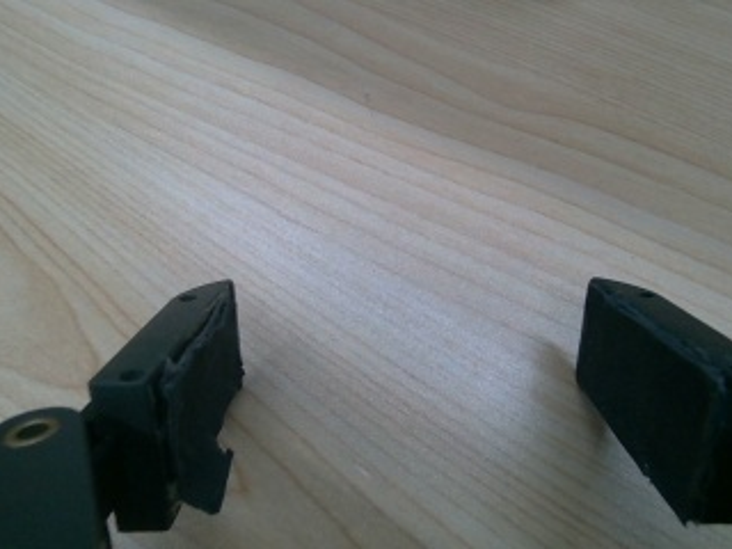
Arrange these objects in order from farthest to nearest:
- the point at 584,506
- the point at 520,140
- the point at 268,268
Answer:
the point at 520,140
the point at 268,268
the point at 584,506

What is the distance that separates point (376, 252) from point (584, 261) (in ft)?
0.169

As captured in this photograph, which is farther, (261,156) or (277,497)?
(261,156)

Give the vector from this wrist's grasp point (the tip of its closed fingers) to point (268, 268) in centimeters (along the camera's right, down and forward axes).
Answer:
(-3.3, -1.0, 0.9)

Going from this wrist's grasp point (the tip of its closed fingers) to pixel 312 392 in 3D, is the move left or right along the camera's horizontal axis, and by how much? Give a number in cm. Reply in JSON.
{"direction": "left", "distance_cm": 2.1}

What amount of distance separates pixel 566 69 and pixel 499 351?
0.100 meters

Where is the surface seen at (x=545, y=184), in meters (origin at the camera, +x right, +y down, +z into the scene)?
(0.049, -0.024, 0.134)

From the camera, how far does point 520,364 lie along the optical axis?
0.109 m

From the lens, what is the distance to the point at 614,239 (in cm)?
12.5

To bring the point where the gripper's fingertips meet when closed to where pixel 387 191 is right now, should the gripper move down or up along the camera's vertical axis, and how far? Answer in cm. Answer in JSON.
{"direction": "up", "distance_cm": 3.1}

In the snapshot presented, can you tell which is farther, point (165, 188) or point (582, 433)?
point (165, 188)

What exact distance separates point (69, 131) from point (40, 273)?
48mm

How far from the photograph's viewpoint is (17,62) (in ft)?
0.521

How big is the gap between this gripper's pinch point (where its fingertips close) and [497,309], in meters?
0.021

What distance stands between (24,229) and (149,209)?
32mm

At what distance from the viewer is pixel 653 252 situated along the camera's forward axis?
12.3 centimetres

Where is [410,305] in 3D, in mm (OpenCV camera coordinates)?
(11, 7, 117)

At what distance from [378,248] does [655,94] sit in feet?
0.335

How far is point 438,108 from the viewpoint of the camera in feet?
0.486

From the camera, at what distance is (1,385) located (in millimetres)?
107

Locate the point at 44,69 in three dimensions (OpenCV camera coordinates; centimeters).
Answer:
(-10.2, -6.5, 15.7)

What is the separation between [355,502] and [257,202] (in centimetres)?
7.7

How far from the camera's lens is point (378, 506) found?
96mm

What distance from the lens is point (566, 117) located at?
146 mm

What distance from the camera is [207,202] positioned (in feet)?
0.430

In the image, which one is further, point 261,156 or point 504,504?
point 261,156

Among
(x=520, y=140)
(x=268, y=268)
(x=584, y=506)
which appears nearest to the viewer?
(x=584, y=506)
